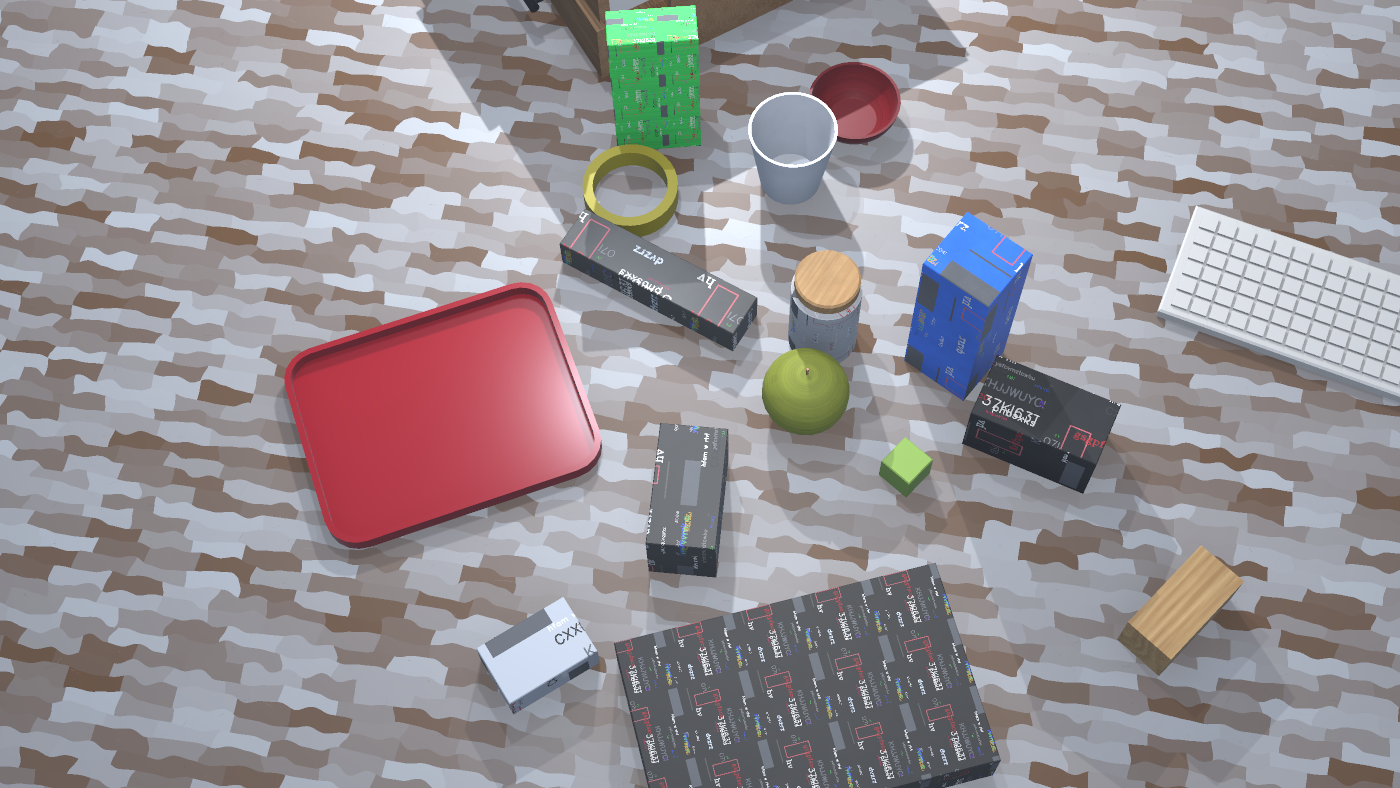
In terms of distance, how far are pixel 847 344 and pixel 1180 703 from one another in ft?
1.473

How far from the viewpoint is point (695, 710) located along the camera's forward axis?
1.579m

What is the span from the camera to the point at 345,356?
5.870 feet

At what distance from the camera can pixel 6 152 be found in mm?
1900

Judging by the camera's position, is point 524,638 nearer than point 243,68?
Yes

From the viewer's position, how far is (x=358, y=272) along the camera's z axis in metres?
1.833

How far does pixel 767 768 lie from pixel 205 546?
22.46 inches

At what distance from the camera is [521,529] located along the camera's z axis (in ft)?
5.617

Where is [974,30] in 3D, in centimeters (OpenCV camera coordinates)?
(29.3, -38.8, 194.8)

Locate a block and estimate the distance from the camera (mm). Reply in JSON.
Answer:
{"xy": [1179, 610], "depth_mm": 1616}

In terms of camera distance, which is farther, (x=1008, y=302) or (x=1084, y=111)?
(x=1084, y=111)

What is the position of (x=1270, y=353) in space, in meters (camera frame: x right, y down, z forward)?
(0.553, -0.039, 1.771)

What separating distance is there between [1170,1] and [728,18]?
18.76 inches

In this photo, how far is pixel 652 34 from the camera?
5.669 feet

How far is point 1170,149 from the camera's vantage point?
1.881m

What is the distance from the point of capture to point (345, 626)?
1674 mm

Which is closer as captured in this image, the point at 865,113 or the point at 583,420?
the point at 583,420

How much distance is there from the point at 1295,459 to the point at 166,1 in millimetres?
1268
